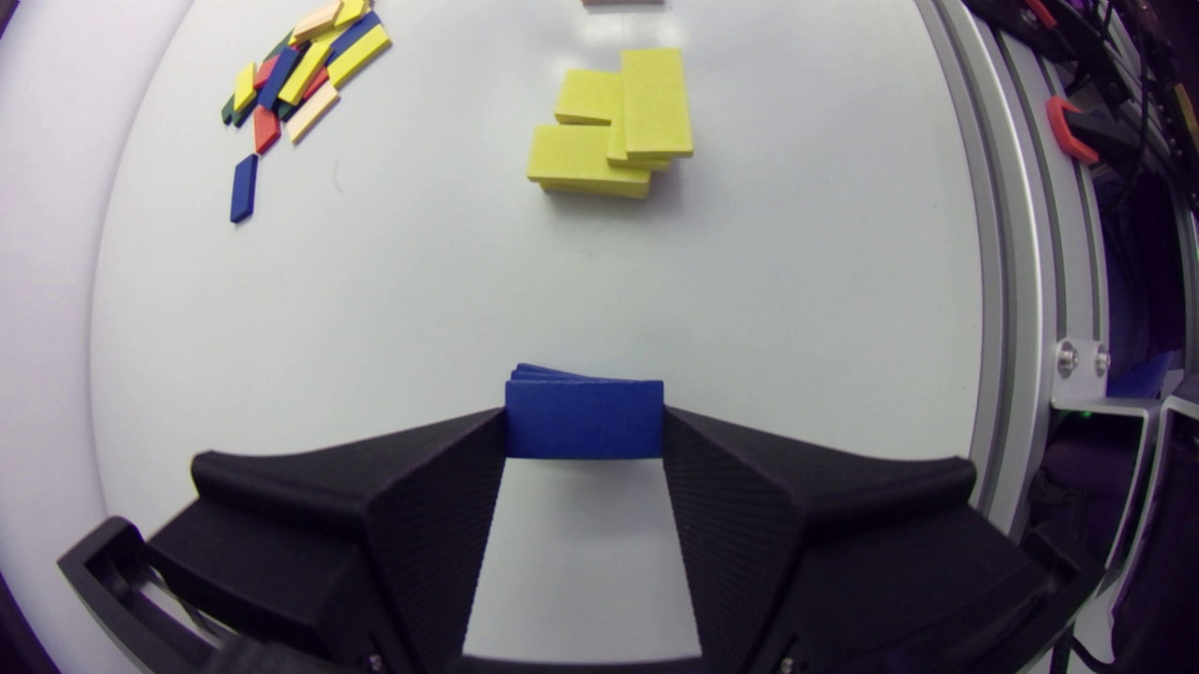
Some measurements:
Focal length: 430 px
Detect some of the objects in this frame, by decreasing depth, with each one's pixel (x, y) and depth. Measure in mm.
1. red block: [266, 124], 199 mm
2. yellow block: [326, 96], 191 mm
3. yellow block: [293, 88], 190 mm
4. yellow block: [318, 21], 190 mm
5. yellow block: [344, 67], 189 mm
6. yellow block: [585, 96], 141 mm
7. yellow block: [573, 155], 138 mm
8. yellow block: [616, 153], 130 mm
9. yellow block: [658, 125], 122 mm

